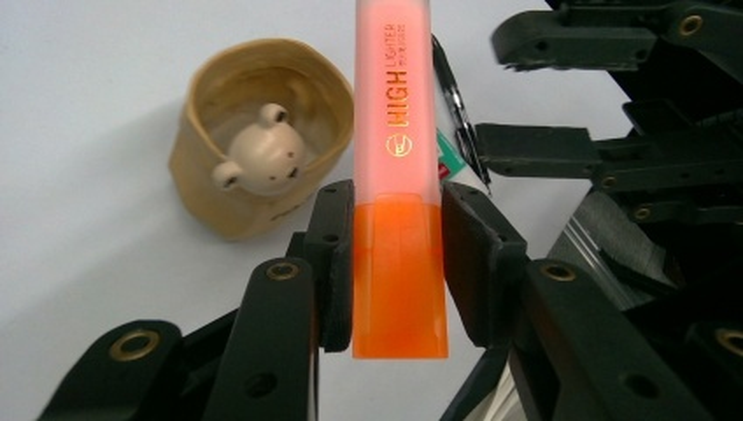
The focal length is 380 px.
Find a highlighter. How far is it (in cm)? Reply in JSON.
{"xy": [398, 269], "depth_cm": 9.1}
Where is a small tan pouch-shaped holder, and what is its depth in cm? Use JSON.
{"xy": [268, 71], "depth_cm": 19.0}
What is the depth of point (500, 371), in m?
0.262
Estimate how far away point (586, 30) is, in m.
0.107
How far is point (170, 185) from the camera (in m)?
0.212
